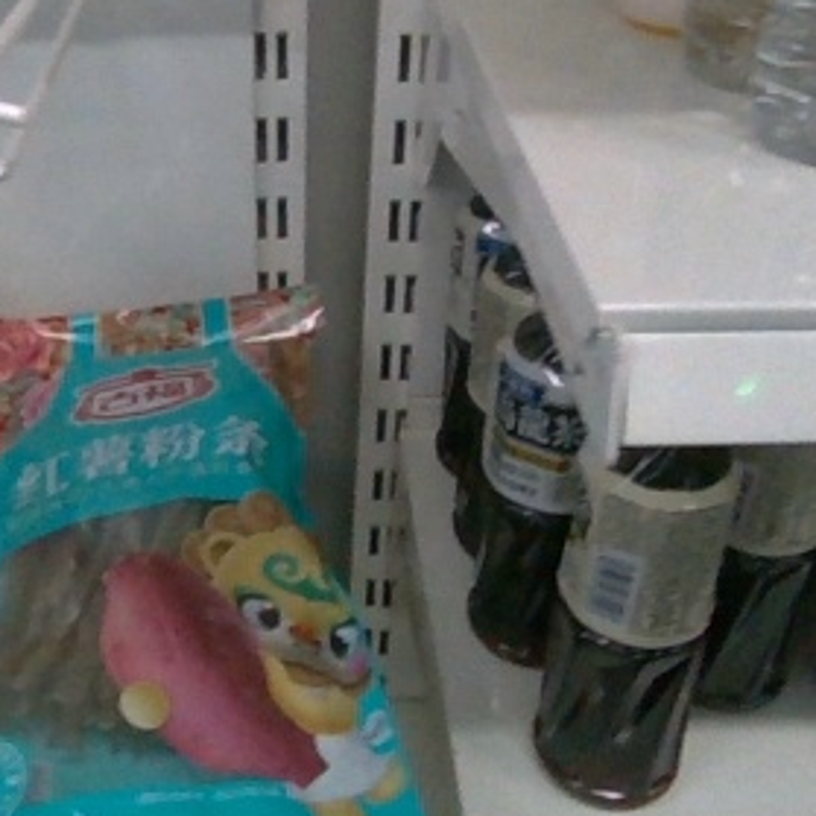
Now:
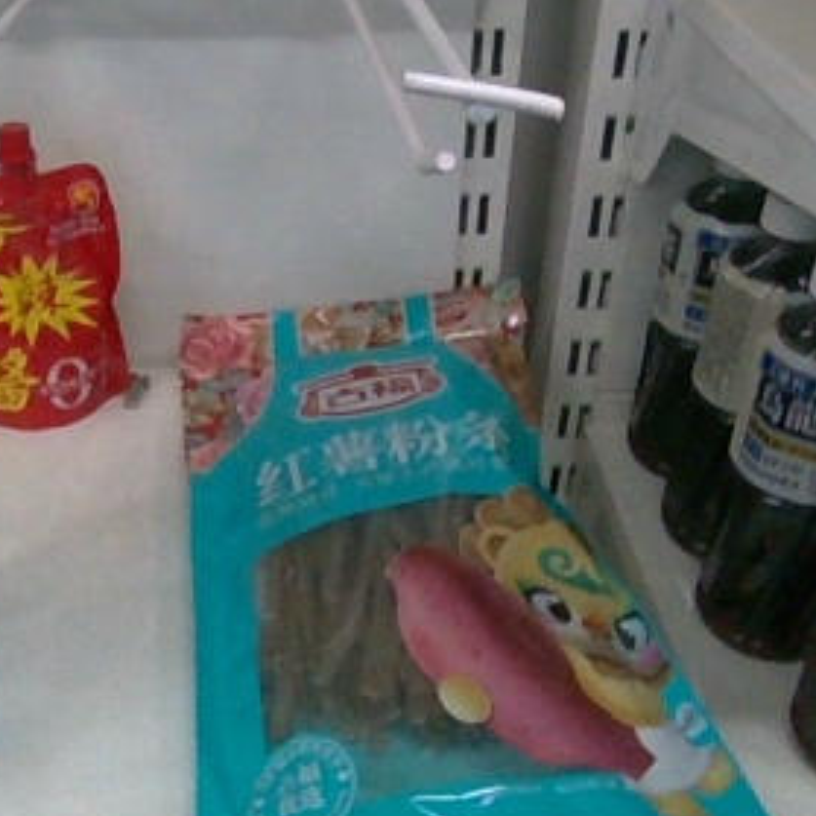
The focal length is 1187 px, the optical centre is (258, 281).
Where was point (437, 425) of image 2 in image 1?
[194, 429]
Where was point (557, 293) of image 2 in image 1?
[365, 297]
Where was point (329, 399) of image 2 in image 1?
[102, 402]
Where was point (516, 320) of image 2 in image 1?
[312, 324]
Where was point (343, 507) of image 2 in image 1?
[86, 511]
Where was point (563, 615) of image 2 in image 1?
[270, 621]
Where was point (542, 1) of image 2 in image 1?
[342, 4]
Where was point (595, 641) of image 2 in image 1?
[297, 648]
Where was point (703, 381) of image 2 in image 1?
[473, 387]
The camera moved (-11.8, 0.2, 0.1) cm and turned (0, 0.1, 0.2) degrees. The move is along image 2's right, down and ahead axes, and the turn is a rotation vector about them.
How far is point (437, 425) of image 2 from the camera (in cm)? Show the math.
In image 1: (194, 429)
Lens distortion: small
Corrected for the turn = (194, 429) rotated by (0, -0.1, -0.2) degrees = (192, 429)
Shift in x = 192 - 437 = -245 px
Pixels from centre = 192 - 258 = -66 px
Depth = (focal length * move right - pixels from centre * move ahead) / shift = (1187 * (-11.8) - (-66) * 0.1) / (-245) = (-14006.6 - (-6.6)) / (-245) = -14000 / (-245) = 57.1 cm
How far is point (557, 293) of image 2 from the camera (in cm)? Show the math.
In image 1: (365, 297)
Lens distortion: small
Corrected for the turn = (365, 297) rotated by (0, -0.1, -0.2) degrees = (363, 297)
Shift in x = 363 - 557 = -194 px
Pixels from centre = 363 - 258 = 105 px
Depth = (focal length * move right - pixels from centre * move ahead) / shift = (1187 * (-11.8) - 105 * 0.1) / (-194) = (-14006.6 - 10.5) / (-194) = -14017.1 / (-194) = 72.3 cm
